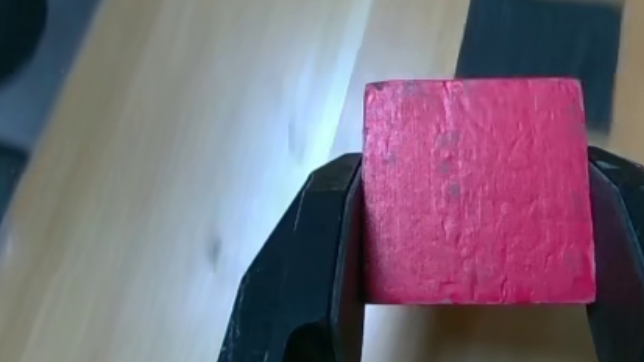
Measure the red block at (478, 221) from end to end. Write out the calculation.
Actual size ≈ 4.2 cm
Edge pixels: (475, 78), (480, 303)
Size in pixels = √((480 - 475)² + (303 - 78)²) = 225 px
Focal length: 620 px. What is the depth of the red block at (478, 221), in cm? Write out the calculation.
Distance from the camera = focal length · actual size / size in pixels = 620 · 4.2 / 225 = 11.6 cm
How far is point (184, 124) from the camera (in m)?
0.185
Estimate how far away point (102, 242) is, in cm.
17.2
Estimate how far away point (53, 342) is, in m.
0.162
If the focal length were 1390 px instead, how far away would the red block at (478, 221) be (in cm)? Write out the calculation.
Distance from the camera = focal length · actual size / size in pixels = 1390 · 4.2 / 225 = 25.9 cm
